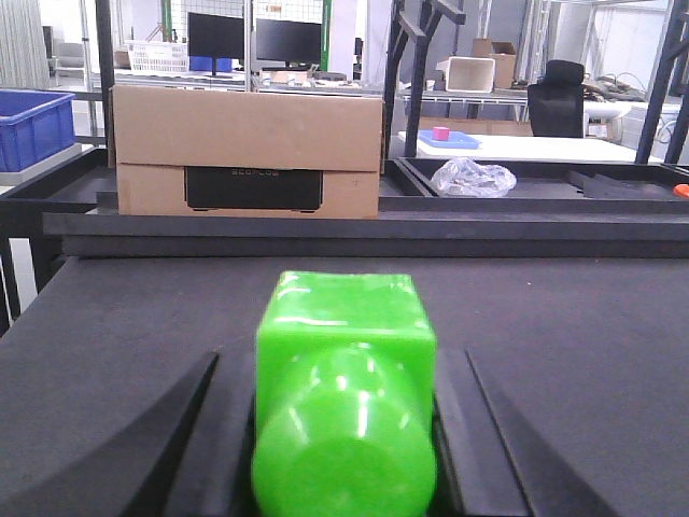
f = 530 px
Say the depth of the spot at (299, 489). Use metres.
0.077
Say the depth of the spot at (609, 186). Use metres.
1.788
Say the depth of the spot at (332, 116). Use metres.
0.929
Say the depth of the spot at (109, 486). Use metres.
0.067
